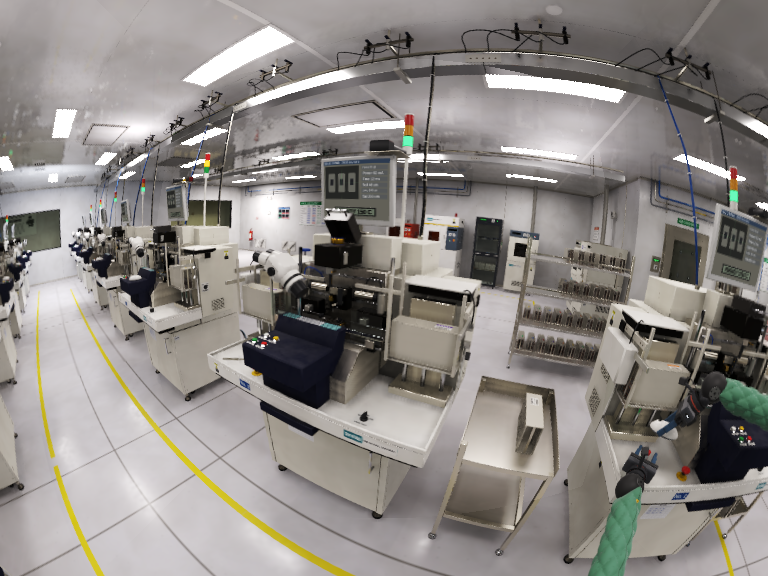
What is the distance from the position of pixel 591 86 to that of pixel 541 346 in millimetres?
2620

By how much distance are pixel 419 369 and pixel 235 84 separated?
2.69 meters

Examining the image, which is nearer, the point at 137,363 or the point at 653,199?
the point at 137,363

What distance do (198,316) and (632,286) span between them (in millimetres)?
5514

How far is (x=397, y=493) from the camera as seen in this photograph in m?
1.42

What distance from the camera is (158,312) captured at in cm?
168.6

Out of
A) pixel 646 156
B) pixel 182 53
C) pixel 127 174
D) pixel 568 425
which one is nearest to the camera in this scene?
pixel 182 53

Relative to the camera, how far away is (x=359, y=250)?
1.23m

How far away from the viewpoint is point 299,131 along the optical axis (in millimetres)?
3599

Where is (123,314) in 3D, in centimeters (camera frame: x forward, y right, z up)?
(260.8, -322.3, -32.8)

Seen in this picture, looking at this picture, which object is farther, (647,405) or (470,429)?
(470,429)

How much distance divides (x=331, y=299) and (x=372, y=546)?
4.108 ft

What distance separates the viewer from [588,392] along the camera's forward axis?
1.12m

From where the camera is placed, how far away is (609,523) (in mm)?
380

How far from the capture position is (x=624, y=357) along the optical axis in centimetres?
73.7

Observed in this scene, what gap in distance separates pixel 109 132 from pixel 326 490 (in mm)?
4571

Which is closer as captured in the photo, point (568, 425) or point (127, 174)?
point (568, 425)

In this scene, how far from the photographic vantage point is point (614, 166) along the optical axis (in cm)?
308.6

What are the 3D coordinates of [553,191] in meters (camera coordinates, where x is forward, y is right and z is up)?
(6.273, 4.277, 2.435)

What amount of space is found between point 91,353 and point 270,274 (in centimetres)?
339.2

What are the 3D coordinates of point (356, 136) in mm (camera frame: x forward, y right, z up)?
(3884, -402, 2214)

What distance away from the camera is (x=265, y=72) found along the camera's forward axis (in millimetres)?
1673

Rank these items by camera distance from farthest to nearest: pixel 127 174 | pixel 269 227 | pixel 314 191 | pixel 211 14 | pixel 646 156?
1. pixel 269 227
2. pixel 314 191
3. pixel 127 174
4. pixel 646 156
5. pixel 211 14
